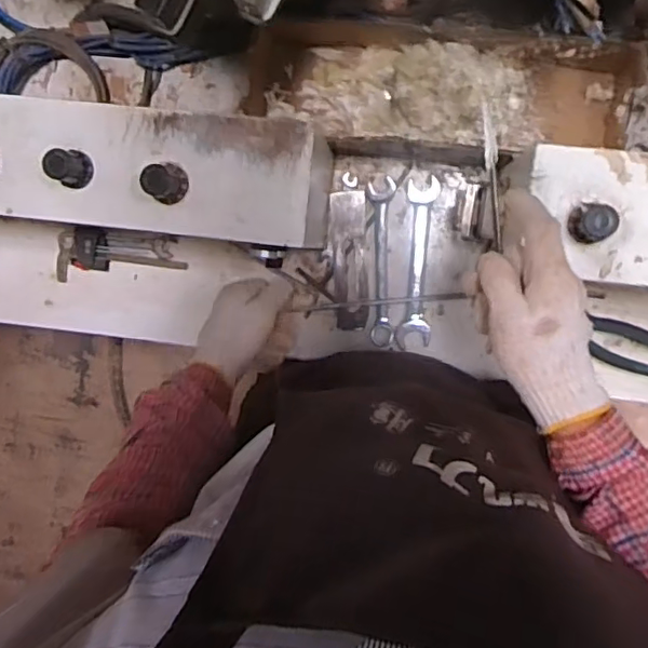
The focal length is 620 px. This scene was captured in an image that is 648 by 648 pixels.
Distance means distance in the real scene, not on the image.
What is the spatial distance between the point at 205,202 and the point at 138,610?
408 millimetres

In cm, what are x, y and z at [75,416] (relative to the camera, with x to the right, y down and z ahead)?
(-57.5, 21.3, 142.4)

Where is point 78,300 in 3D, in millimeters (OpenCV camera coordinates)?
(-329, -31, 825)

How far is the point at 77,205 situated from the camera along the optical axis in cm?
61.7

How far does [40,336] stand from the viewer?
4.500 ft

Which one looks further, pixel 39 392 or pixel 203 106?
pixel 39 392

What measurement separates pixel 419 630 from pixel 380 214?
591 millimetres

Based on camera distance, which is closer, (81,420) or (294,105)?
(294,105)

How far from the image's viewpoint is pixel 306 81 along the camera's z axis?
2.434ft

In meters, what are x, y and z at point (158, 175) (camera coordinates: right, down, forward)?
(-0.152, -0.136, 0.566)

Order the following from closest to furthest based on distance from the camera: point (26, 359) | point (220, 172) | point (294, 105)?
point (220, 172) < point (294, 105) < point (26, 359)

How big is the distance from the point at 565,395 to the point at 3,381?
4.260ft

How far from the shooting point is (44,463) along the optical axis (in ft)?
4.701

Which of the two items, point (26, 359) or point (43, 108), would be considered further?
point (26, 359)

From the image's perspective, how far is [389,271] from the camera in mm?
783

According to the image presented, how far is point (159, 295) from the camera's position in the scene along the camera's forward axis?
82.3 cm

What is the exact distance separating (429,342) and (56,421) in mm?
1012

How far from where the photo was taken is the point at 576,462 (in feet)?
1.460

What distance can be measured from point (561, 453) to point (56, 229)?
2.158 feet

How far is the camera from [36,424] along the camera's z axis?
4.651 ft

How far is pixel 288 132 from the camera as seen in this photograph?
0.585m

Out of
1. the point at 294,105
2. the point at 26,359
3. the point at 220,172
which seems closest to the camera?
the point at 220,172

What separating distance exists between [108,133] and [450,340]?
453 millimetres
